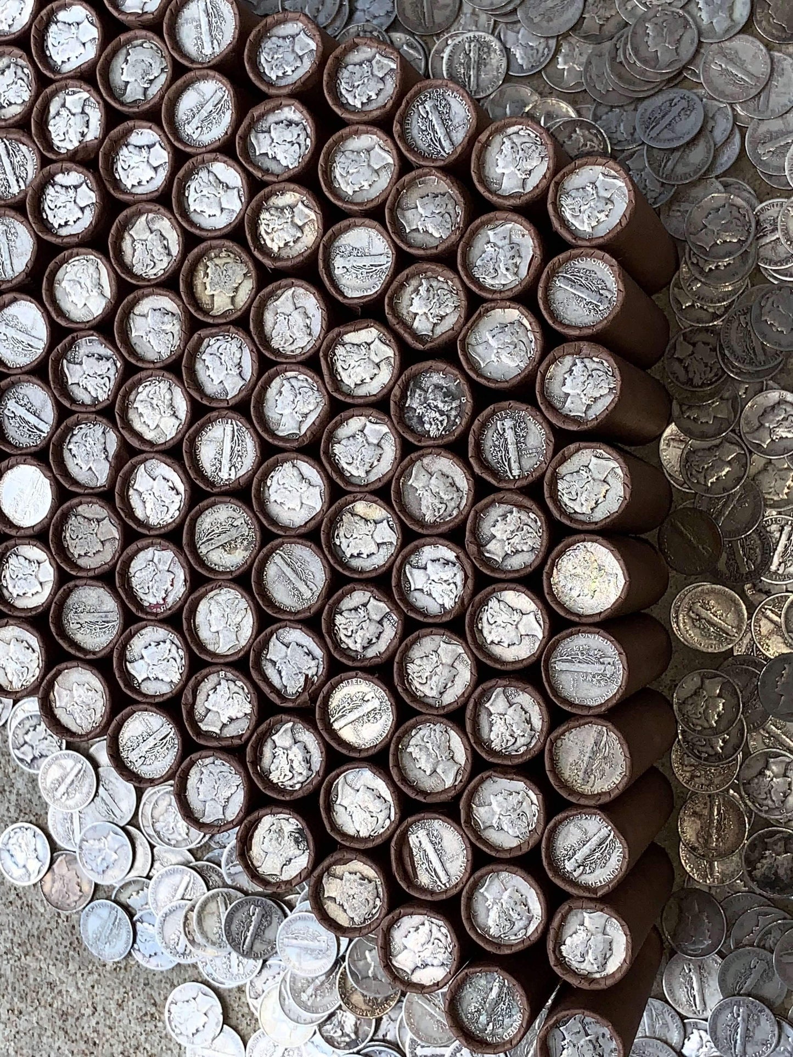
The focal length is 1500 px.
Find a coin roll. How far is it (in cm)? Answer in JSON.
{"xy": [614, 927], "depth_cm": 35.5}
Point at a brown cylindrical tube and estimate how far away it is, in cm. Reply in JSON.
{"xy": [628, 226], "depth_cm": 35.3}
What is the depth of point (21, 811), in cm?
45.8
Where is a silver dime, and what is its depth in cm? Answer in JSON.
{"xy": [360, 803], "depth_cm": 37.7}
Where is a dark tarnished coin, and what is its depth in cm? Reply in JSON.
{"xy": [691, 541], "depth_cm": 39.7}
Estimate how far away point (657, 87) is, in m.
0.402
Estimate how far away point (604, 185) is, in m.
0.352
